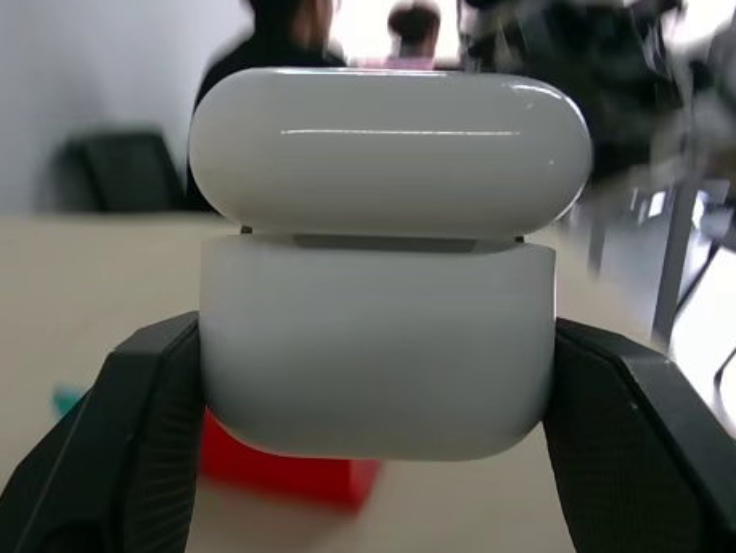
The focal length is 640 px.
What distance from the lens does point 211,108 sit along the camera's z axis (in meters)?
0.08

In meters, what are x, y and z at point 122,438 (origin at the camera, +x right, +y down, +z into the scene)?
(-0.025, 0.017, 0.063)

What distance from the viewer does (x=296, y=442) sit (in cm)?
8.8

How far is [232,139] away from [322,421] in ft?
0.13

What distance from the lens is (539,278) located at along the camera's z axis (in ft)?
0.29

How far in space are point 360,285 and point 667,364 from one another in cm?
3.9

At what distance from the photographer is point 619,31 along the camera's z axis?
224 millimetres

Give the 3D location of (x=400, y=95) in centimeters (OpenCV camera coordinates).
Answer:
(0.4, -2.3, 8.3)

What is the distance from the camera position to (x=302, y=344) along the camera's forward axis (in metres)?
0.09

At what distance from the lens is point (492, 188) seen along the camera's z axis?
0.08m

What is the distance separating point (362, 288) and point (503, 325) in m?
0.02

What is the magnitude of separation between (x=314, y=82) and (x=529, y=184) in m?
0.03

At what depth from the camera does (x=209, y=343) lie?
8.8 centimetres

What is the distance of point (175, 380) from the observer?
3.06 inches

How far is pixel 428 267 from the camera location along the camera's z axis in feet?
0.29

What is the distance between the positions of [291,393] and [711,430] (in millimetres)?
49

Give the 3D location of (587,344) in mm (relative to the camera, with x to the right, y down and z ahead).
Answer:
(29, 9, 85)

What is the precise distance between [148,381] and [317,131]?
0.122 feet
